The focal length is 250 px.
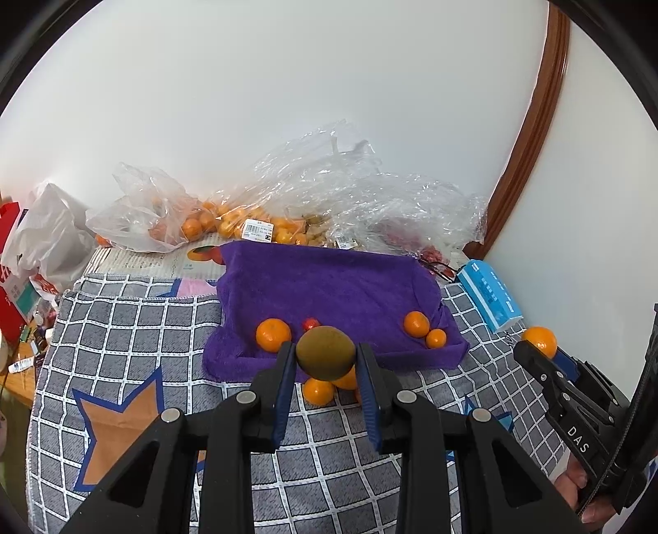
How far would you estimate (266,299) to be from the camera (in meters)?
0.347

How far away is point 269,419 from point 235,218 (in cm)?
41.1

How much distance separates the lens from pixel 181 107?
311 mm

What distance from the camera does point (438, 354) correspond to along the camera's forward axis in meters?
0.319

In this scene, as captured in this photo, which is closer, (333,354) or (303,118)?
(333,354)

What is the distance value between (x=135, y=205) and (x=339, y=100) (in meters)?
0.382

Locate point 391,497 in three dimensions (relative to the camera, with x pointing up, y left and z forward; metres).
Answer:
(-0.220, -0.070, 0.186)

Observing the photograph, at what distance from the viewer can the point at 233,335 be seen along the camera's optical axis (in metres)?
0.252

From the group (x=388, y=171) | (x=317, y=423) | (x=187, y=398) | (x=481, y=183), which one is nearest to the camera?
(x=187, y=398)

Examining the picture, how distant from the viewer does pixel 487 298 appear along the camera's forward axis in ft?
1.413

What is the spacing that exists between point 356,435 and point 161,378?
0.741ft

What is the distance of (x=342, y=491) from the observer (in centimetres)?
18.7

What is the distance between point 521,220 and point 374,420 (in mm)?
762

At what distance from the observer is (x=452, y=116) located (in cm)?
42.1

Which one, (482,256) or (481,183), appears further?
(482,256)

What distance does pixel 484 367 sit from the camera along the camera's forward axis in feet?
1.118

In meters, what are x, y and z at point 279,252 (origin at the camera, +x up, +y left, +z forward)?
(0.052, 0.071, 0.393)

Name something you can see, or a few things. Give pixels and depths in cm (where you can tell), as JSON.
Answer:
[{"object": "purple towel", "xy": [329, 284], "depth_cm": 40.8}, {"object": "tangerine", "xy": [272, 334], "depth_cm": 27.9}, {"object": "checked cloth", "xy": [135, 324], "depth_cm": 26.0}, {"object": "brown-green kiwi", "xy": [325, 349], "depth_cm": 10.9}, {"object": "cherry tomato", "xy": [310, 323]}]
